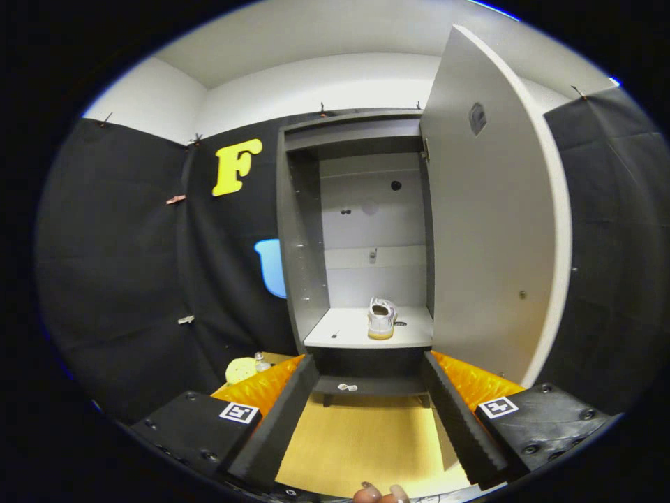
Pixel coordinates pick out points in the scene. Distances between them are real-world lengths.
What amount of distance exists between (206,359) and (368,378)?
84.6 centimetres

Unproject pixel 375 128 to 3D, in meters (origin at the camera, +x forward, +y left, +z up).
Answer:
(0.406, -0.074, 0.295)

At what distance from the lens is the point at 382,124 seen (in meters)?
0.400

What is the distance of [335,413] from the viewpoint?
542 millimetres

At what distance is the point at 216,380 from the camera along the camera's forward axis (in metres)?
0.892

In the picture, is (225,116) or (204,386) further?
(225,116)

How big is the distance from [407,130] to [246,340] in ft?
3.707

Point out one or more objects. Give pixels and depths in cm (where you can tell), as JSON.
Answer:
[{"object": "cabinet door", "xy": [495, 223]}, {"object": "open shoe cabinet", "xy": [299, 237], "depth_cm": 59.0}, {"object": "black cloth wall", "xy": [125, 265]}, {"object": "small bottle", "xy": [260, 362], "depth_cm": 65.3}, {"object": "single pale shoe", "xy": [381, 318], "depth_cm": 53.0}, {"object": "grey back panel", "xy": [370, 223], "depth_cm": 76.8}]

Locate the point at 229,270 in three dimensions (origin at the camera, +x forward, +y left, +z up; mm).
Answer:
(961, 480, -90)

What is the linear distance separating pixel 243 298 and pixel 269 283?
0.541 feet

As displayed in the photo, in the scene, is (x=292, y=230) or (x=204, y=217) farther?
(x=204, y=217)

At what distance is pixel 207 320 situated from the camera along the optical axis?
37.80 inches

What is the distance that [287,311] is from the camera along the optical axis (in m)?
0.935

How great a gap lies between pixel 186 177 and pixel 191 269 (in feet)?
1.788

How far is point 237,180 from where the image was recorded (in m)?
0.942

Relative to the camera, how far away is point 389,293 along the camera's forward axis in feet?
2.541

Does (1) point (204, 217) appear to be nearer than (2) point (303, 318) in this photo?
No

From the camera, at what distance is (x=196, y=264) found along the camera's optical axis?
980mm
